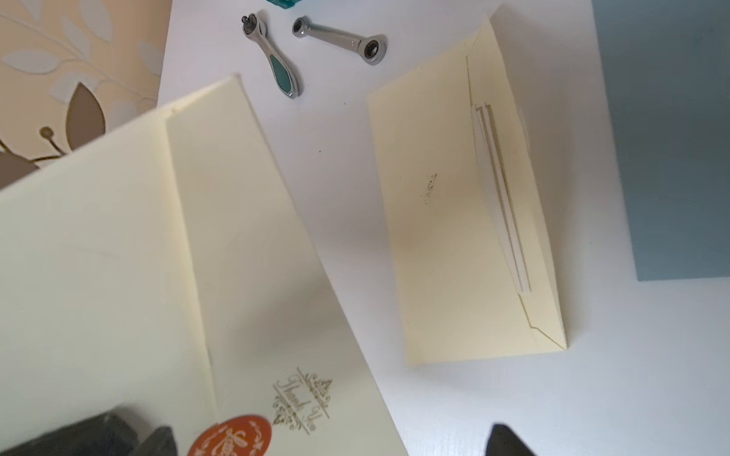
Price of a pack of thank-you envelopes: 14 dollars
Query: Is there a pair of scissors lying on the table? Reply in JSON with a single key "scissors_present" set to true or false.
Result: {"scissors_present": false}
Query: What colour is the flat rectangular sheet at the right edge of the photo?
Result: It is a greyish blue.
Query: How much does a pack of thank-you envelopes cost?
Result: 14 dollars
Query: Order pixel (x=711, y=352) and the round orange seal near (x=228, y=450) by distance to the camera: which is closest?
Result: the round orange seal near (x=228, y=450)
Query: Compute the depth of the envelope near (x=48, y=291) in camera coordinates. Roughly is fine. Say it as you would aloud.
Result: one hundred four millimetres
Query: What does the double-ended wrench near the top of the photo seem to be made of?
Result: It seems to be made of metal.
